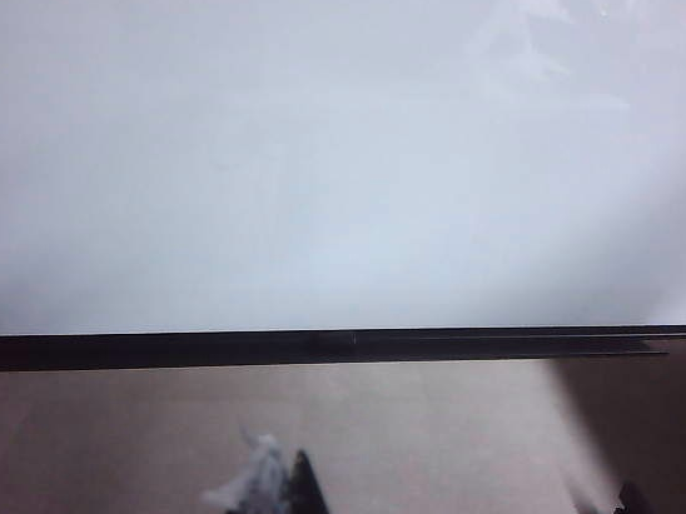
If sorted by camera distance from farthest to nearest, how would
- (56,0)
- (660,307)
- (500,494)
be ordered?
1. (500,494)
2. (660,307)
3. (56,0)

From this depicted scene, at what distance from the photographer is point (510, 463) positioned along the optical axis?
1.31 meters

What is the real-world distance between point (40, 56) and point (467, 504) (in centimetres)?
115.7

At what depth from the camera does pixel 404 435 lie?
53.40 inches

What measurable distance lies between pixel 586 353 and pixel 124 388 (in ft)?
4.07

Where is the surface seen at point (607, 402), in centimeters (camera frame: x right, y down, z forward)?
(68.8, 37.7, 149.7)

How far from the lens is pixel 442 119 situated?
40.3 centimetres

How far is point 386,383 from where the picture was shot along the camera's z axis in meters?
1.51

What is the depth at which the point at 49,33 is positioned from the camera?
1.149ft

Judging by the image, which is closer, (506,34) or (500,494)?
(506,34)

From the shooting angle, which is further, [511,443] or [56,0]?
[511,443]

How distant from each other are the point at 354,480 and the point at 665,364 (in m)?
0.99

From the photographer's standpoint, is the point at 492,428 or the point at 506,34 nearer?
the point at 506,34

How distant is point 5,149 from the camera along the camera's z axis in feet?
1.27

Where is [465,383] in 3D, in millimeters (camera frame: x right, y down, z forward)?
(326, 338, 1529)

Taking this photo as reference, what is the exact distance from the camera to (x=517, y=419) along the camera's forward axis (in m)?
1.43

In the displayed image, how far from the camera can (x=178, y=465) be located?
1.25 m

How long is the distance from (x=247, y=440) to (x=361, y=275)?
0.98m

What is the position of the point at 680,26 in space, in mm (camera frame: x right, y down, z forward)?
(229, -157, 386)

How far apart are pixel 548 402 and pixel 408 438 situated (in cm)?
40.4

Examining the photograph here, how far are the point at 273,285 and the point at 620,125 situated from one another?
0.29 m

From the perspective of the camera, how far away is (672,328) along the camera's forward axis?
0.53 meters

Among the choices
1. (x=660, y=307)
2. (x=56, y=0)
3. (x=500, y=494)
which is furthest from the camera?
(x=500, y=494)
